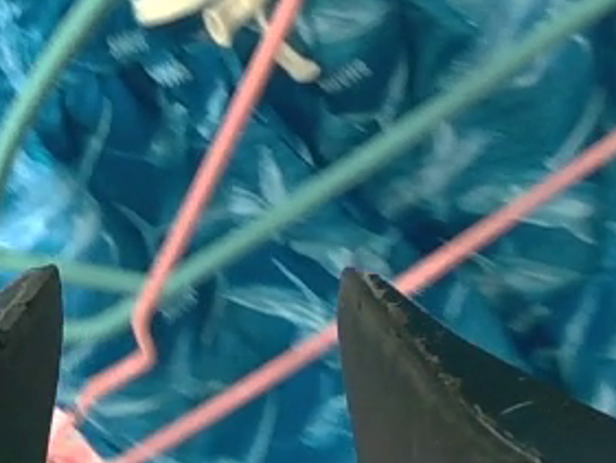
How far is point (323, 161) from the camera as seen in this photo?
42.4 centimetres

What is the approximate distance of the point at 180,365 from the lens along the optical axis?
45.4 cm

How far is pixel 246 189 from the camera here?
0.430 metres

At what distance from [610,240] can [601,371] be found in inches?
2.94

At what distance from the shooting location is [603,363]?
0.505m

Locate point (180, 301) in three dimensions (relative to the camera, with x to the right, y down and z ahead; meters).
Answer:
(-0.067, 0.036, 0.445)

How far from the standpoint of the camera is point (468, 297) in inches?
18.67

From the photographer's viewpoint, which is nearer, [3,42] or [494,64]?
[3,42]

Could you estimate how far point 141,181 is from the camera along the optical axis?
0.415 meters

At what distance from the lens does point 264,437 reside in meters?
0.506

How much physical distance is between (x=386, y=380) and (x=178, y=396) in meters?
0.361

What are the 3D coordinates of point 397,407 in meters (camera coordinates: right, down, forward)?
(0.011, 0.022, 0.110)

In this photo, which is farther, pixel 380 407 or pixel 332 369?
pixel 332 369

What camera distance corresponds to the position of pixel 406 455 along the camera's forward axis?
0.350 feet

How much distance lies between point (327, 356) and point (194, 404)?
83 mm

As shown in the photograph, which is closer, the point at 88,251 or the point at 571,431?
the point at 571,431

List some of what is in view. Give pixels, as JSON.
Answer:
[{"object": "pink hanger", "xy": [461, 253]}]

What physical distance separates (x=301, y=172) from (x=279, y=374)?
14.3 cm
